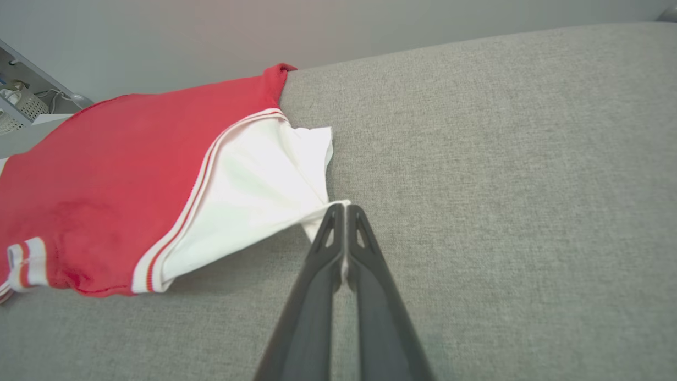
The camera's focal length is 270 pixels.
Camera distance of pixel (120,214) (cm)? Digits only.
19.7
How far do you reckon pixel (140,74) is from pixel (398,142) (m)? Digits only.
0.613
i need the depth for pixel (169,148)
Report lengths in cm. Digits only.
22.4
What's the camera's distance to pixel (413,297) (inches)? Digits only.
5.6
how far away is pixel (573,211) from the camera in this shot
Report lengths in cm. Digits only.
14.6
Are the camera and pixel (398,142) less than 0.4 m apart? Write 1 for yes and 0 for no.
1
